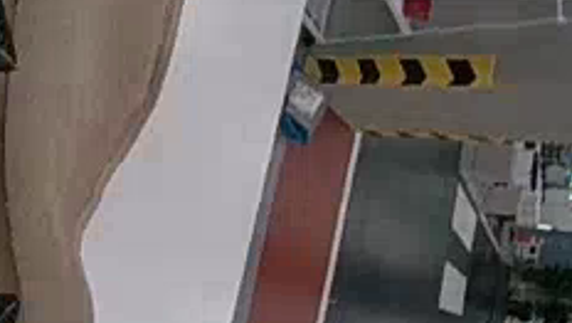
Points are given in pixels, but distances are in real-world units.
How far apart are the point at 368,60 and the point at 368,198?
1428mm

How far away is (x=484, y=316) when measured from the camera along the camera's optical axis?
426.29 inches

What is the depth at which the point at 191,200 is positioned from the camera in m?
0.493

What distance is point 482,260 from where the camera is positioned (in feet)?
31.846

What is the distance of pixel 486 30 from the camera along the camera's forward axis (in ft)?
7.232

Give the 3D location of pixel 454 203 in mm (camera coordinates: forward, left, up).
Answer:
(6668, -1984, -506)

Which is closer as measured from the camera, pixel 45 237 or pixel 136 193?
pixel 45 237

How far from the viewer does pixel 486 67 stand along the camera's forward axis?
2.193 m

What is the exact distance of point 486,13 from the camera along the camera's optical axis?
2247 mm

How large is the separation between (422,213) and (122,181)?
195.92 inches

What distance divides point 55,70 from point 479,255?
961.1cm

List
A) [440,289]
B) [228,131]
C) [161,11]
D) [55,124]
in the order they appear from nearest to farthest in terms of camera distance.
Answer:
[55,124], [161,11], [228,131], [440,289]

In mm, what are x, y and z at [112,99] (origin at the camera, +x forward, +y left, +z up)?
(374, 125, 45)

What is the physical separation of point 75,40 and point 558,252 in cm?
1561.6

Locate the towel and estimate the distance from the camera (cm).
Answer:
[60, 134], 31.5 cm

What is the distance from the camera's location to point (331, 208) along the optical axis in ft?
10.036

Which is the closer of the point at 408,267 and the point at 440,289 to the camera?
the point at 408,267

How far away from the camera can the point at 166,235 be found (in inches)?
18.30
